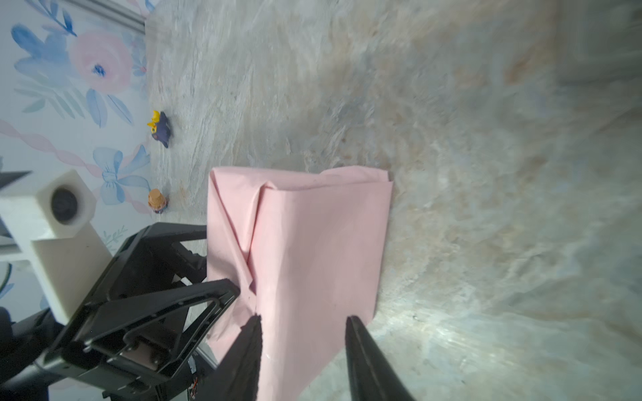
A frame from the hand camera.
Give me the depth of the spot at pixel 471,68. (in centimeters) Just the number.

17.2

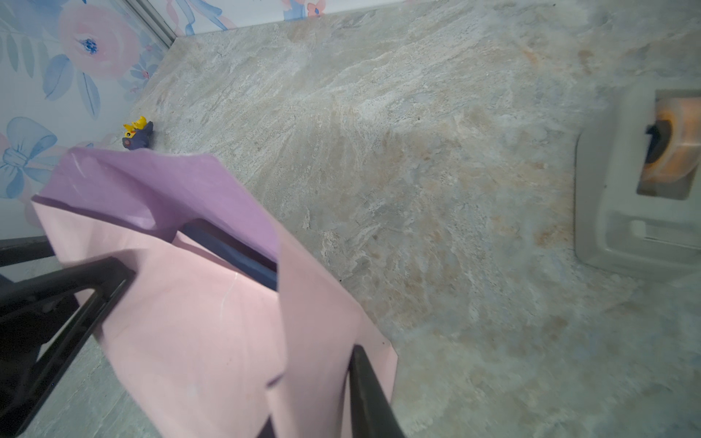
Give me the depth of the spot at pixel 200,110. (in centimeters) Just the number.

43.7

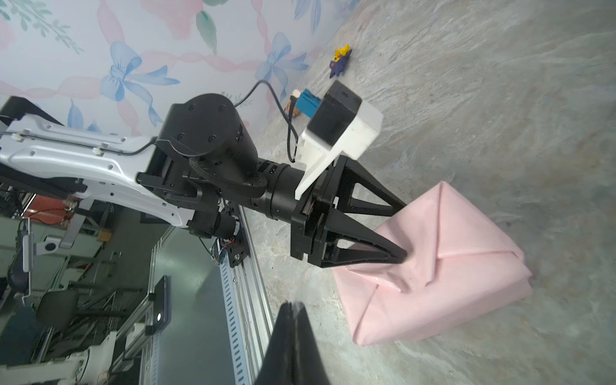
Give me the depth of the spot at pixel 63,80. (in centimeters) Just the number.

51.6

